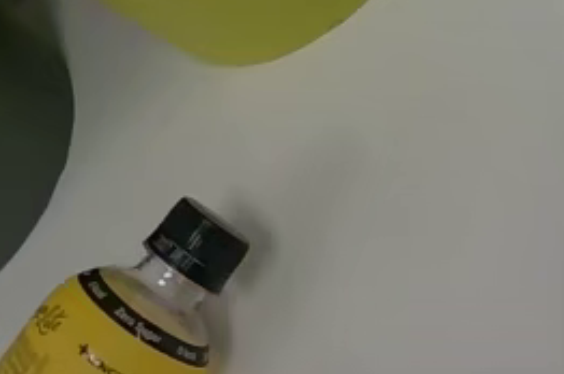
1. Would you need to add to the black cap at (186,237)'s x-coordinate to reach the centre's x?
yes
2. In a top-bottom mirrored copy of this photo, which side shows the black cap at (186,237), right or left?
left
